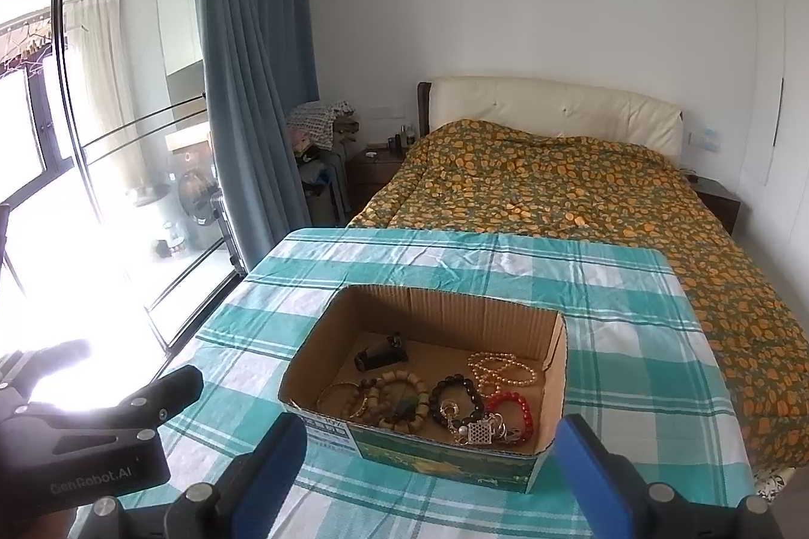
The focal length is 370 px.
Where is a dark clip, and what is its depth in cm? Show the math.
Position in the image: (382, 356)
Endpoints: (355, 365), (404, 346)
Size in the image = √((404 − 355)² + (365 − 346)²) = 53 px
True size ≈ 6.9 cm
Distance from the camera = focal length × true size ÷ size in the image = 370 × 6.9 ÷ 53 = 48.2 cm
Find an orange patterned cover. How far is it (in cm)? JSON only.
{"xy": [586, 187], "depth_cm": 173.9}
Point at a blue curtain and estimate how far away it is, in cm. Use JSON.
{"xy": [250, 79], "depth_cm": 142.6}
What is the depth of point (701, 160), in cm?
193.4
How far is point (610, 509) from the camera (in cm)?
8.3
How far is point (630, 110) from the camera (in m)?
1.793
